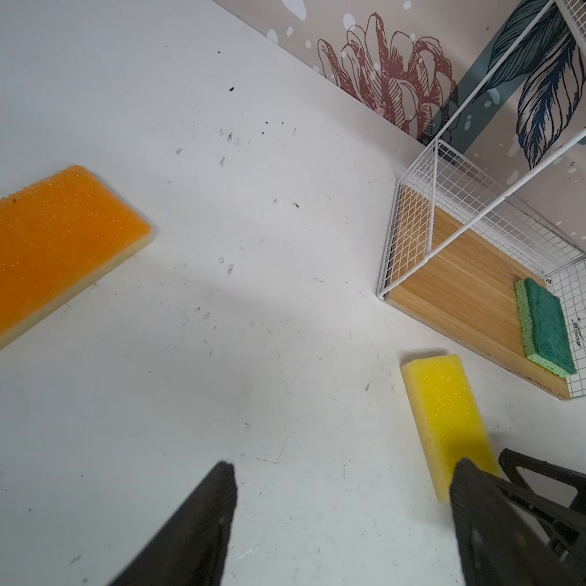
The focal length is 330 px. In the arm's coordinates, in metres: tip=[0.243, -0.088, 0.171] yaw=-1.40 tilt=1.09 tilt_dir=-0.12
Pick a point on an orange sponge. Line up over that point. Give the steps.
Orange sponge: pixel (12, 254)
Where the gripper would land: (217, 492)
Error right in the picture ≈ -0.146 m
Error up in the picture ≈ 0.117 m
Picture right, in the arm's axes = (cos(yaw), sin(yaw)) = (cos(-1.40), sin(-1.40)) = (0.170, -0.985)
Picture up, in the arm's axes = (-sin(yaw), cos(yaw)) = (0.985, 0.170)
Move = error right × picture right + error up × picture up = -0.146 × (0.170, -0.985) + 0.117 × (0.985, 0.170) = (0.090, 0.164) m
New position = tip + move = (0.243, -0.088) + (0.090, 0.164) = (0.333, 0.076) m
Distance to move = √(0.090² + 0.164²) = 0.187 m
Already lined up (within 0.02 m)? 0.187 ≥ 0.02, so no
